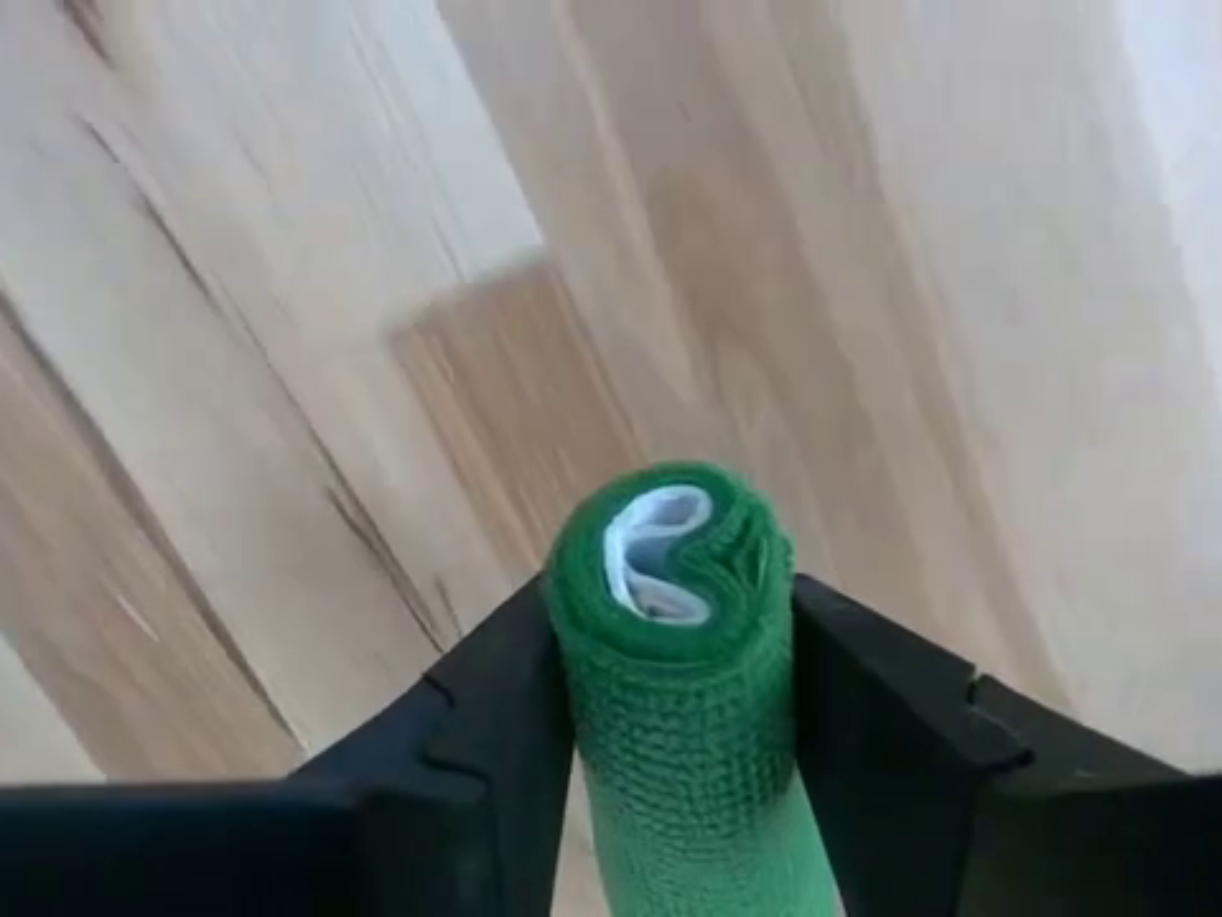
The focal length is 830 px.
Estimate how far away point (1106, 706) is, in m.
0.151
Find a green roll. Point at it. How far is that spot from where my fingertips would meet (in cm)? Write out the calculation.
Where the fingertips would meet: at (691, 605), depth ≈ 10.9 cm
Green roll: at (668, 635), depth ≈ 8.3 cm
Ahead = object depth − fingertip depth = 8.3 − 10.9 = -2.6 cm
Right of the fingertips ≈ -0.5 cm
Down from the fingertips ≈ -0.1 cm
Total distance = √(ahead² + right² + down²) = √((-2.6)² + (-0.5)² + (-0.1)²) = 2.6 cm
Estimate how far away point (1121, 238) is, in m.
0.128
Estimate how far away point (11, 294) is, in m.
0.144
